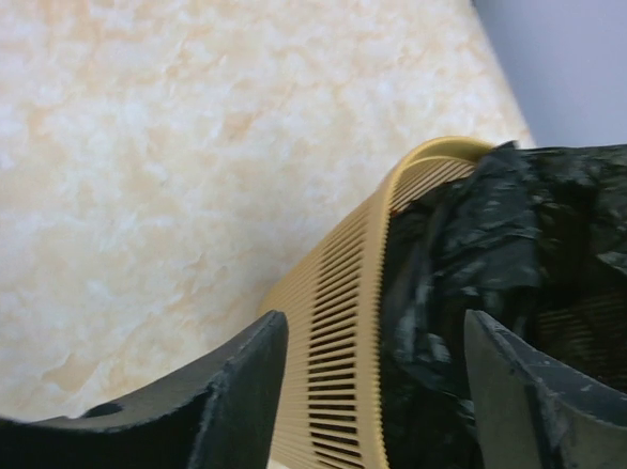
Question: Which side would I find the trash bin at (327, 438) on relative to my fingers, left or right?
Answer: left

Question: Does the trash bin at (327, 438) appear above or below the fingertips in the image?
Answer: below

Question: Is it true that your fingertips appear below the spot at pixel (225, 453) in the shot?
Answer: no

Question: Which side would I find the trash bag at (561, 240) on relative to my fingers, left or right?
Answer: right

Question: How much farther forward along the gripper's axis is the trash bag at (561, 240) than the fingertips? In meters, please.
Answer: 0.120 m

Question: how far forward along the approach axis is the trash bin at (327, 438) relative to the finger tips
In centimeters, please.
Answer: 0.6 cm

